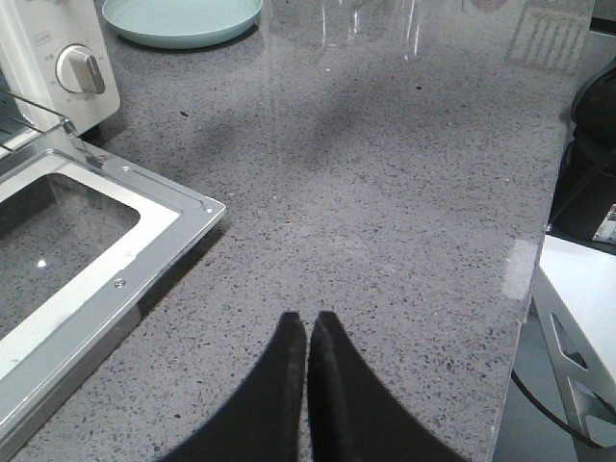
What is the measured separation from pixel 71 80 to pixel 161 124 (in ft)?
0.338

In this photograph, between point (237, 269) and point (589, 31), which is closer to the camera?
point (237, 269)

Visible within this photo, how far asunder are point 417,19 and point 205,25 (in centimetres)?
27.7

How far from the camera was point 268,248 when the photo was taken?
339 mm

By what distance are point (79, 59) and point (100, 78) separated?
0.023m

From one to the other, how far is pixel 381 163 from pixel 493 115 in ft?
0.461

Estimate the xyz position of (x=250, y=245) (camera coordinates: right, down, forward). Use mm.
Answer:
(-42, 24, 341)

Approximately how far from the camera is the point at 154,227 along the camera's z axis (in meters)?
0.302

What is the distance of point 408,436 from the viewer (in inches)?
2.60

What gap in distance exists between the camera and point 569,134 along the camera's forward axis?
447mm

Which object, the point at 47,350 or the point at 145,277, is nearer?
the point at 47,350

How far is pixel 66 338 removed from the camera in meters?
0.247

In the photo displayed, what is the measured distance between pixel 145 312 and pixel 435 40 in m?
0.473

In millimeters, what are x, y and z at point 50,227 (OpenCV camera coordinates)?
(-190, 12, 352)

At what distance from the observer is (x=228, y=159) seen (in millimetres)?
415

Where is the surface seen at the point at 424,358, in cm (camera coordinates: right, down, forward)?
(6.8, 8.6, 27.8)

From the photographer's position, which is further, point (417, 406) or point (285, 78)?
point (285, 78)

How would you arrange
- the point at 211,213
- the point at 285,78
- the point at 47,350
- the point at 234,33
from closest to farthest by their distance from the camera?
1. the point at 47,350
2. the point at 211,213
3. the point at 285,78
4. the point at 234,33

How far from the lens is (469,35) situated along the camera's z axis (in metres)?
0.600

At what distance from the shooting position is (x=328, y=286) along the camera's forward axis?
1.034 ft

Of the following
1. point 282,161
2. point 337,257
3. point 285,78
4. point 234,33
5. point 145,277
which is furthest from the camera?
point 234,33

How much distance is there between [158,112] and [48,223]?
163 mm

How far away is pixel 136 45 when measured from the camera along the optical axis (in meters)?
0.573
